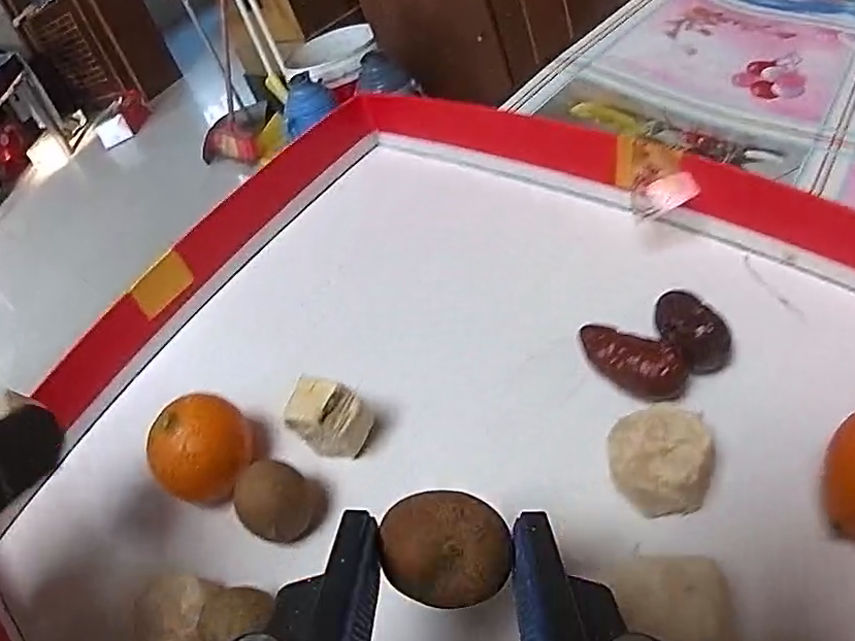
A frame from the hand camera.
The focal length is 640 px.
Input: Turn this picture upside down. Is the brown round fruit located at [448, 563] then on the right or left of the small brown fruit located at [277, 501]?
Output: left
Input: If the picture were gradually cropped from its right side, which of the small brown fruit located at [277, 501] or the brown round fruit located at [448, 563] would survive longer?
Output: the small brown fruit
